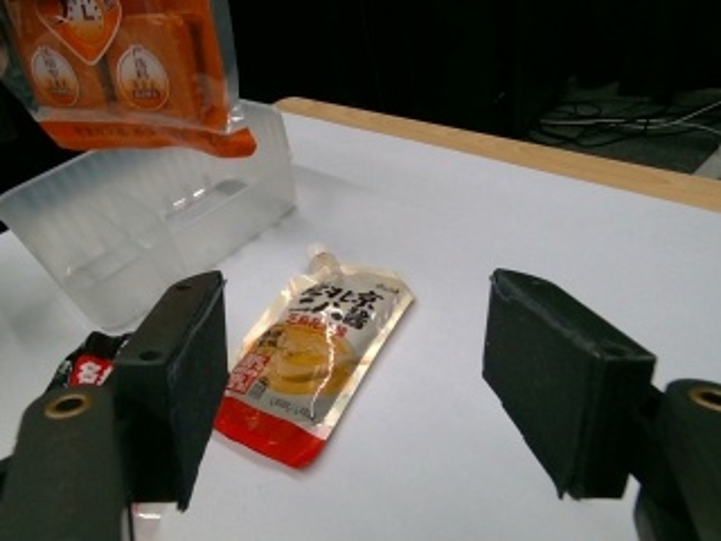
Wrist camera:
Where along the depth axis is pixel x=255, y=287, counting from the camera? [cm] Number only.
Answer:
38.8
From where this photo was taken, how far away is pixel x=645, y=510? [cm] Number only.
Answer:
6.8
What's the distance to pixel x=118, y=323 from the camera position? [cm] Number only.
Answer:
37.0
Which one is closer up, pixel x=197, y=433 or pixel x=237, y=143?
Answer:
pixel x=197, y=433
